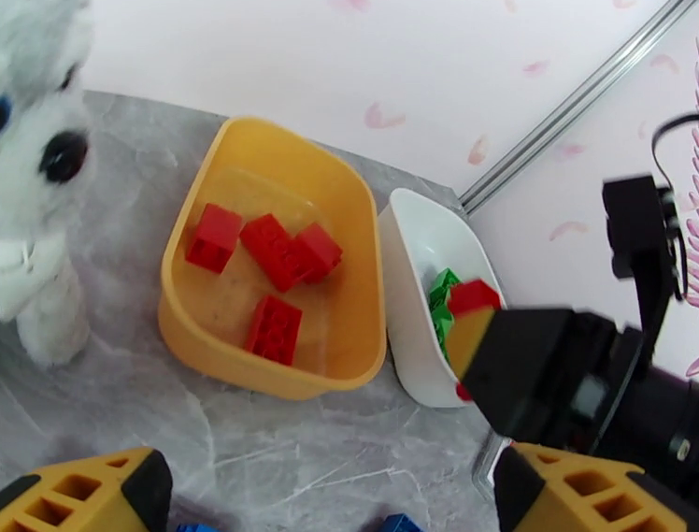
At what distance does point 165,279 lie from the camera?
0.200 meters

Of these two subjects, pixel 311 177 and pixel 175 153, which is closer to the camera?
pixel 175 153

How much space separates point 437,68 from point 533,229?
0.350 m

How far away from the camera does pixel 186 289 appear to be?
272 millimetres

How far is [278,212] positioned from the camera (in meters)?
0.381

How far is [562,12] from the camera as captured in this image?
40.6cm

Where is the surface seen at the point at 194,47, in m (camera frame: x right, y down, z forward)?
(-0.159, -0.231, 0.339)

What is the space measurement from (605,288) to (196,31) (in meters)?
0.689

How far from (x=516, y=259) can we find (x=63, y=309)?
27.36 inches

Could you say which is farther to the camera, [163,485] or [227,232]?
[227,232]

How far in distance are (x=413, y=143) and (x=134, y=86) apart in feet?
1.348

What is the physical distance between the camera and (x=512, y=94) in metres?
0.544

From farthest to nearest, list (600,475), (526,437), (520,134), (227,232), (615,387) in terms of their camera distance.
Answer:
(520,134) → (227,232) → (526,437) → (615,387) → (600,475)

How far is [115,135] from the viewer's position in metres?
0.310

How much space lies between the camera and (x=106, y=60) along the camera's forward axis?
0.302m

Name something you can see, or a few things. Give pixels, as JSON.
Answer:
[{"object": "held red brick", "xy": [474, 297]}]

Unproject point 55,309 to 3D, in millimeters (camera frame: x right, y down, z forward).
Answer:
(-157, 22, 164)

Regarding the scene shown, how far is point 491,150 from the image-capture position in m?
0.655
